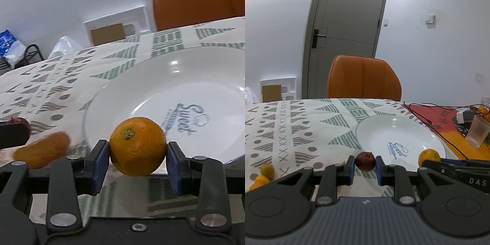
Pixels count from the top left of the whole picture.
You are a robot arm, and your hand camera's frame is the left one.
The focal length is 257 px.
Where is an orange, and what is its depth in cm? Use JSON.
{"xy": [138, 146], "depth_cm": 12.5}
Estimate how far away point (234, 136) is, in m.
0.22
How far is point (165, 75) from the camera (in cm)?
33.1
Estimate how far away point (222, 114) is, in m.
0.26
